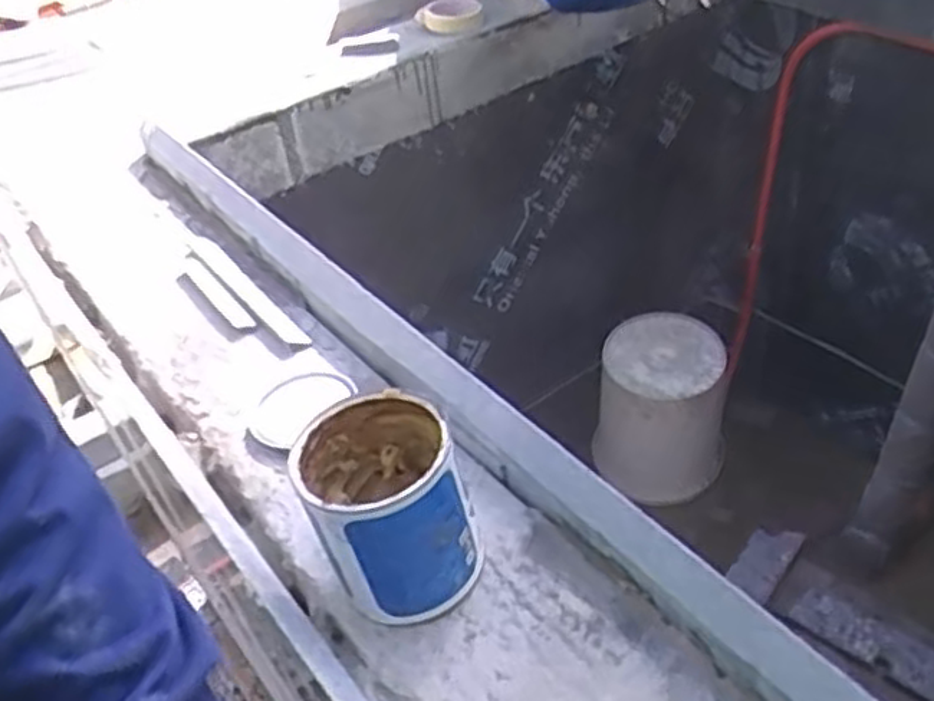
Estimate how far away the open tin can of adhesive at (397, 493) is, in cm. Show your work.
Edge pixels: (342, 401), (444, 615)
Physical size ≈ 15.8 cm
Size in the image = sqrt((444 - 342)^2 + (615 - 401)^2) = 237 px
Focal length ≈ 860 px
Depth = focal length * physical size / size in the image = 860 * 15.8 / 237 = 57.3 cm
